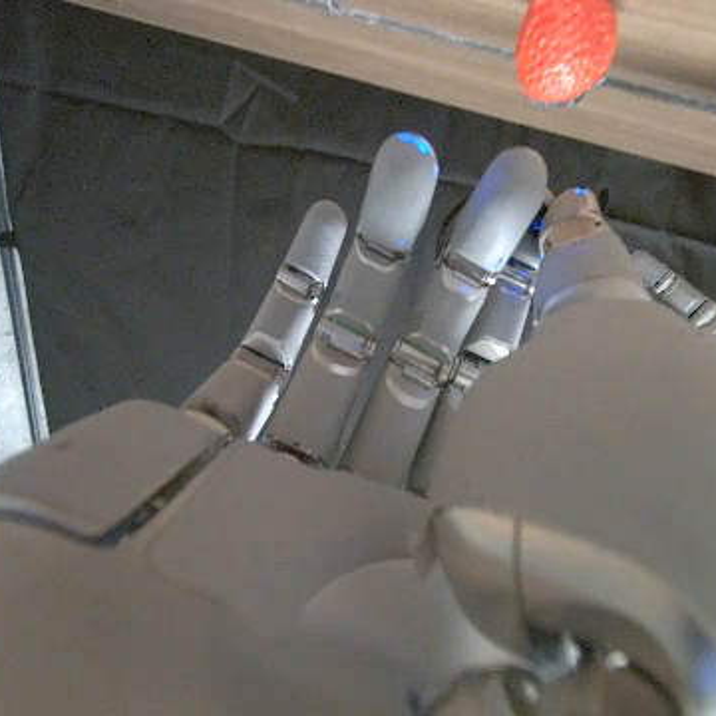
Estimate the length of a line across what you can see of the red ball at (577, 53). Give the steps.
Physical size ≈ 4.3 cm
Endpoints: (516, 53), (615, 53)
Size in the image = 615 - 516 = 99 px
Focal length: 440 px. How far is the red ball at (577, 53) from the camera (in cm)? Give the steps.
Distance from the camera = focal length · physical size / size in the image = 440 · 4.3 / 99 = 19.1 cm
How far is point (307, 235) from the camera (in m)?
0.141
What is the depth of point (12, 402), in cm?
86.3
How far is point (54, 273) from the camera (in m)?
0.747
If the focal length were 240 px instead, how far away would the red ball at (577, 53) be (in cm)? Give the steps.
Distance from the camera = focal length · physical size / size in the image = 240 · 4.3 / 99 = 10.4 cm
